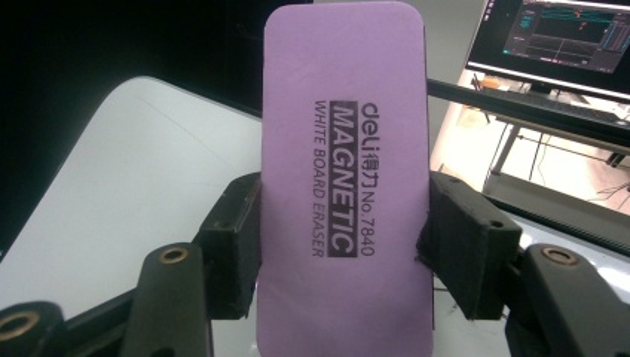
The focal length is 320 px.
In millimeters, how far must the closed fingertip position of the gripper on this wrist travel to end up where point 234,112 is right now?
84

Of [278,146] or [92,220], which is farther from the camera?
[92,220]

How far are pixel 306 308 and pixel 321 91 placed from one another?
61mm

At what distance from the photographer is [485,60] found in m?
1.35

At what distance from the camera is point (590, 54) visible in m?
1.16

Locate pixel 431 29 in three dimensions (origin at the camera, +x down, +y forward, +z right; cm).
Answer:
(-63.2, 136.3, 49.7)

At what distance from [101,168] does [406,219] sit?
0.17 meters

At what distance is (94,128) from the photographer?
0.642ft

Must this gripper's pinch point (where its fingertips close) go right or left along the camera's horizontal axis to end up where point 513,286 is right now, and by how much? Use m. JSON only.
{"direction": "right", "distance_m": 0.032}

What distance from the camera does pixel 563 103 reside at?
1177 mm

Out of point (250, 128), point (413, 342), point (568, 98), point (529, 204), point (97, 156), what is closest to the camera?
point (413, 342)

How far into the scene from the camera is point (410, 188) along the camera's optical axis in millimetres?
90

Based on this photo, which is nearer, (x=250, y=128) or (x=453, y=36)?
(x=250, y=128)

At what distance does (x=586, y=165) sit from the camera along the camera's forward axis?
174.5cm

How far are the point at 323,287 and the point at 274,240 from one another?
1.9 cm

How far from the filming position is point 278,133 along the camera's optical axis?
9.2cm

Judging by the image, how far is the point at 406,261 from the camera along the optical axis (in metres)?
0.09

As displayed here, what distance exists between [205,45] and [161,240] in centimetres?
119.2

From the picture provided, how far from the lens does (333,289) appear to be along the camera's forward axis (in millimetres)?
90

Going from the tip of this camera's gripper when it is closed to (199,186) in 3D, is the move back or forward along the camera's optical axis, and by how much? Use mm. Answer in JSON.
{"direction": "forward", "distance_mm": 46}

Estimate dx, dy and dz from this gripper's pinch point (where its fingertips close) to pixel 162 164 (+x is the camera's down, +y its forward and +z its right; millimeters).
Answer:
(-14, 57, -89)

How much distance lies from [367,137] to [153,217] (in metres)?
0.12

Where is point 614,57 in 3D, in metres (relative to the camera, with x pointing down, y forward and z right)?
(-0.422, 1.123, 1.047)

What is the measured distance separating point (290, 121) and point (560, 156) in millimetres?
2169

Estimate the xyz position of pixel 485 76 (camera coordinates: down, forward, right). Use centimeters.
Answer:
(-43.4, 137.4, 73.0)

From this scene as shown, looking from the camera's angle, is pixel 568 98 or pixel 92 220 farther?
pixel 568 98

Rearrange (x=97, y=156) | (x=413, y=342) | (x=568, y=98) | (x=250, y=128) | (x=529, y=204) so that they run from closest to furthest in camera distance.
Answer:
(x=413, y=342) < (x=250, y=128) < (x=97, y=156) < (x=568, y=98) < (x=529, y=204)
